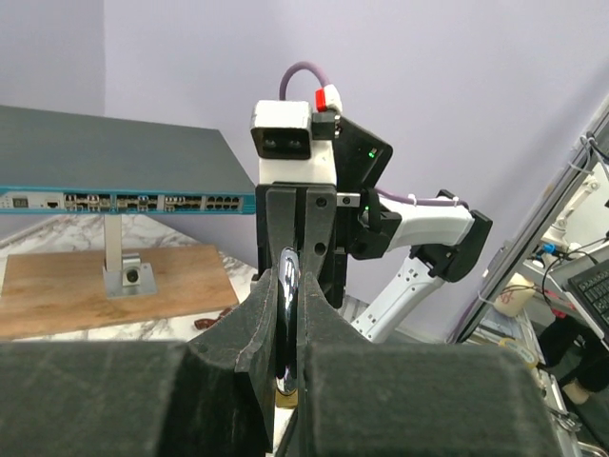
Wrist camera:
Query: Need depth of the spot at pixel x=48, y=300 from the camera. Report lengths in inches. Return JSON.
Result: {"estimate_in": 27.8}
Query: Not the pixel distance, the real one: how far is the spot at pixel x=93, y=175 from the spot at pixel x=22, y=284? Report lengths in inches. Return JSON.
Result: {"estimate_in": 13.4}
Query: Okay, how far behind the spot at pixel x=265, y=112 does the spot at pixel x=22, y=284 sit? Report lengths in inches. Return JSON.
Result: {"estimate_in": 18.4}
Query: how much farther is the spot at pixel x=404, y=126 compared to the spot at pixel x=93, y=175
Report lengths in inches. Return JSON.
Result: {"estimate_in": 7.9}
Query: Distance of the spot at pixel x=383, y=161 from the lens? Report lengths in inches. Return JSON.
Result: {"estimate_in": 14.5}
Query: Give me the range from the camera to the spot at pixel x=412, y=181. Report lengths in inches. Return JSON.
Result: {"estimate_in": 31.5}
